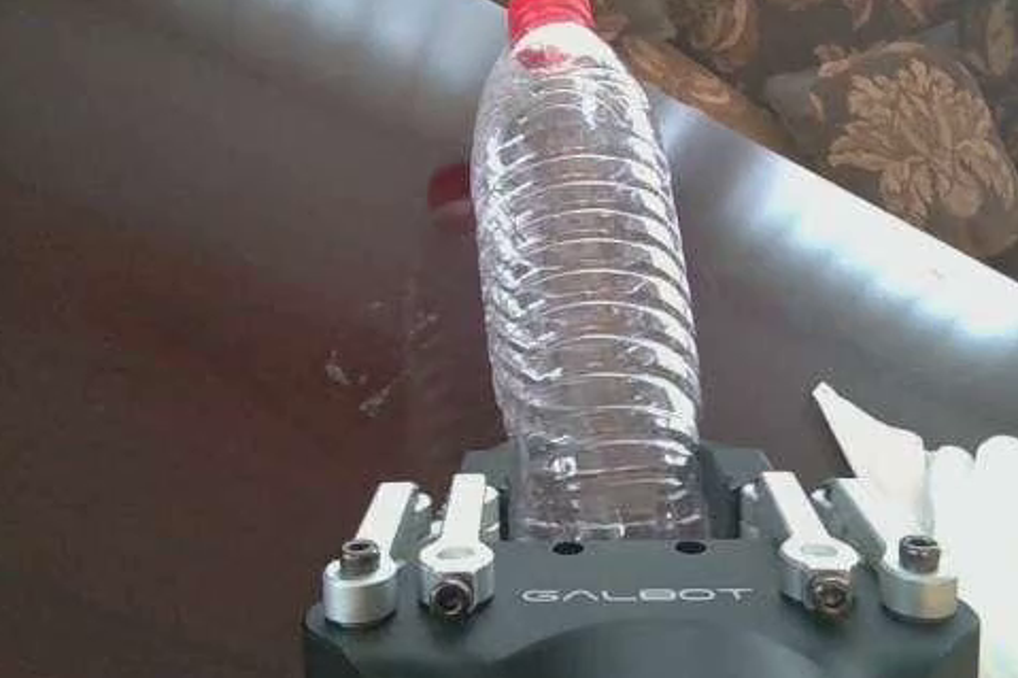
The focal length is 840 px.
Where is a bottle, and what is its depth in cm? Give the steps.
Location: (585, 290)
Endpoints: (480, 274), (682, 248)
Size in pixels = √((682 − 480)² + (274 − 248)²) = 204 px
Physical size ≈ 6.1 cm
Distance from the camera = focal length × physical size / size in pixels = 840 × 6.1 / 204 = 25.1 cm
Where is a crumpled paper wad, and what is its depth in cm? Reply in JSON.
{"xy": [1010, 587], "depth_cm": 26.1}
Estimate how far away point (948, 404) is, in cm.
35.1
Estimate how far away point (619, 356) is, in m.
0.228
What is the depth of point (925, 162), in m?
1.221
